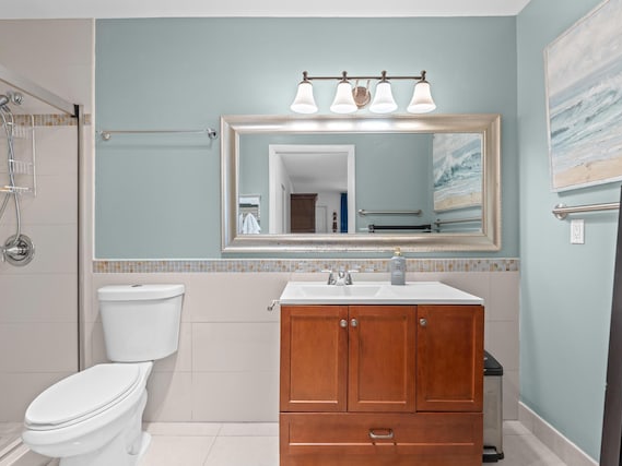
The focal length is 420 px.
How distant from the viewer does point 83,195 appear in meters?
2.38

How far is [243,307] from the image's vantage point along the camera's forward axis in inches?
94.2

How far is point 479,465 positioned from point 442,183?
140 centimetres

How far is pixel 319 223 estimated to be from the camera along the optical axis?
2396 mm

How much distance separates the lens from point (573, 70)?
5.96 feet

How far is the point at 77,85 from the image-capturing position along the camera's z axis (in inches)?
94.2

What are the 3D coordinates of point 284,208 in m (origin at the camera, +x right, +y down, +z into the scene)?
(-0.15, -0.14, 2.39)

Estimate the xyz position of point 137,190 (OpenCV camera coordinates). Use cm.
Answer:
(-99, -24, 240)

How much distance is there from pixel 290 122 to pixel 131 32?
104 centimetres

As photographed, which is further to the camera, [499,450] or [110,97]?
[110,97]

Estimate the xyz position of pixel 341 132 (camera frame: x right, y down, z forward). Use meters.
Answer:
(0.17, -0.57, 2.38)

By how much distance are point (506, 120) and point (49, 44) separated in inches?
103

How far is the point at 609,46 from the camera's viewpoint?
161 centimetres

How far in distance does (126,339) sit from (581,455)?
2211 millimetres

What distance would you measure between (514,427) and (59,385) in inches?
90.2

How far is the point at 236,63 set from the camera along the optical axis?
2.40 m

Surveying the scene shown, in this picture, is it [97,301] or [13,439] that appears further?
[97,301]

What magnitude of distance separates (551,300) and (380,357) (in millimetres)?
956

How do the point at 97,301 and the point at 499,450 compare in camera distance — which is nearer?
the point at 499,450

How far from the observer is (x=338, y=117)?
237cm

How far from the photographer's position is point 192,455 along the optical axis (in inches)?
82.4
